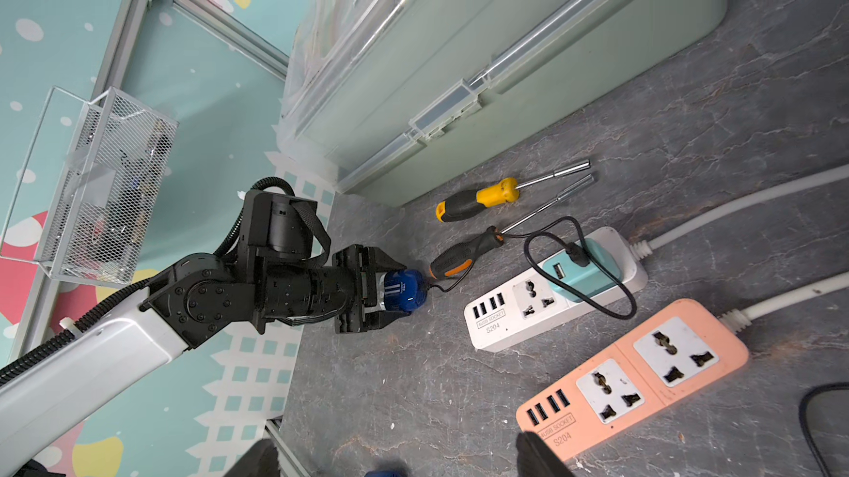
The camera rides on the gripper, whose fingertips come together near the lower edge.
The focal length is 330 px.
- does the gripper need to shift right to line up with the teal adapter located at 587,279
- yep
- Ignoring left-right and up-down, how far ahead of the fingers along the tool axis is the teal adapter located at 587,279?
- about 14.9 cm
